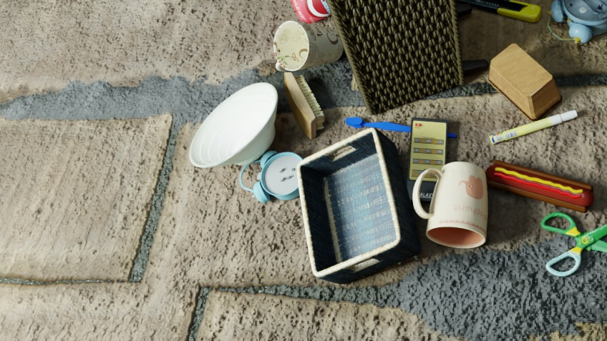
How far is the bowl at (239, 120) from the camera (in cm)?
106.7
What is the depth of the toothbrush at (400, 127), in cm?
104.1
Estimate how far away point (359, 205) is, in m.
0.913
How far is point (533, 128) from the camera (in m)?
0.975
